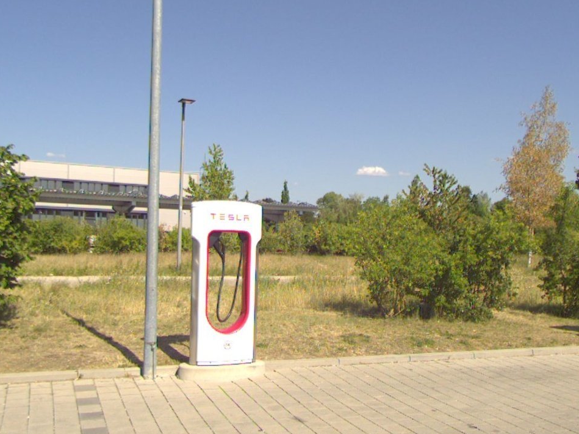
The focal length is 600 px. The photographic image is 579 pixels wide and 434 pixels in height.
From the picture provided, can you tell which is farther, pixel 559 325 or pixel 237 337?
pixel 559 325

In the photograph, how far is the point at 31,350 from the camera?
6447 millimetres

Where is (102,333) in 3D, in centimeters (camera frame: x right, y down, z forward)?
(-239, 143, 751)

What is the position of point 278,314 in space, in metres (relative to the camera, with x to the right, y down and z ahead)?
(-0.19, 1.53, 9.77)

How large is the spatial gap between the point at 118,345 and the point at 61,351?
69cm

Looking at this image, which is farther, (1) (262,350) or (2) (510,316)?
(2) (510,316)

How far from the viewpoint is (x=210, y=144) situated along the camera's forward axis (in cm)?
3030

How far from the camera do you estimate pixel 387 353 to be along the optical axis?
752 cm

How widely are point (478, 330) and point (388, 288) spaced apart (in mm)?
1663

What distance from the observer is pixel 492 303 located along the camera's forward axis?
35.2ft

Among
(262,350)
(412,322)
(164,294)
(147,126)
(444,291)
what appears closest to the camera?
(147,126)

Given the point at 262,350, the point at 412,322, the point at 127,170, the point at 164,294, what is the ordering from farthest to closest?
the point at 127,170 → the point at 164,294 → the point at 412,322 → the point at 262,350

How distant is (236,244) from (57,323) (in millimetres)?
3432

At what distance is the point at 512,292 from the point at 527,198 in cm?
1776

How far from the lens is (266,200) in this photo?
172ft

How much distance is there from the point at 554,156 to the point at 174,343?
30.8 meters

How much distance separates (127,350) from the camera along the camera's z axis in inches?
266

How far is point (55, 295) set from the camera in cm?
1033

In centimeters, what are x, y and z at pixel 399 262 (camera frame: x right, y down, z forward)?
(171, 69, 946)

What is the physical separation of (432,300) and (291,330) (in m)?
2.95

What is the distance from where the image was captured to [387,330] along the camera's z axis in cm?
847

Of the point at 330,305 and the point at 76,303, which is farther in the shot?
the point at 330,305

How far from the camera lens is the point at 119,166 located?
68.5 metres
